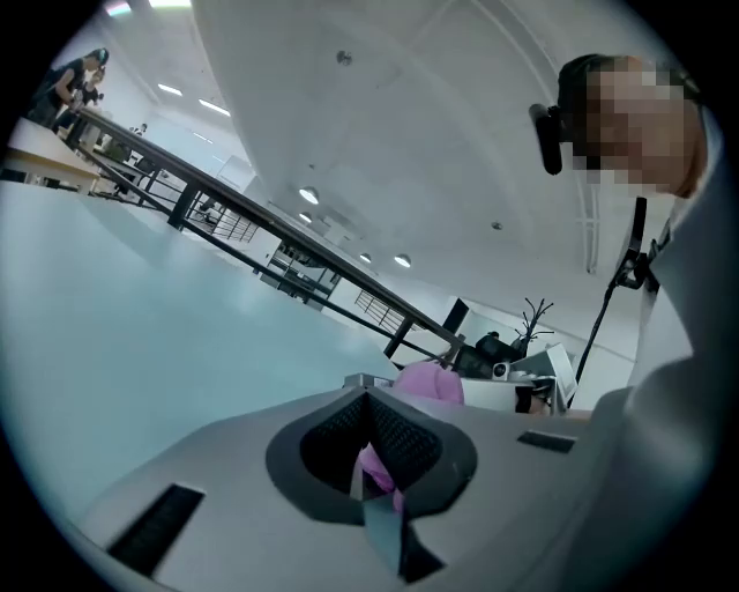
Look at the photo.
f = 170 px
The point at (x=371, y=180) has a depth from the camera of 11.4 feet.
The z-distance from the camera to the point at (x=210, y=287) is 1.1 feet.
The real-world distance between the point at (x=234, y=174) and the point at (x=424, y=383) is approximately 20.4 feet.
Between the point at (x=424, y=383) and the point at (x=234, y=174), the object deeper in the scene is the point at (x=234, y=174).
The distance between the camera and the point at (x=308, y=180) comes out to 13.5 feet.
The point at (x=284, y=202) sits 18.1 feet from the camera.
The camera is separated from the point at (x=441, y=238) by 12.8 feet.
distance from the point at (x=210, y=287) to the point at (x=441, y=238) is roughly 14.4 feet
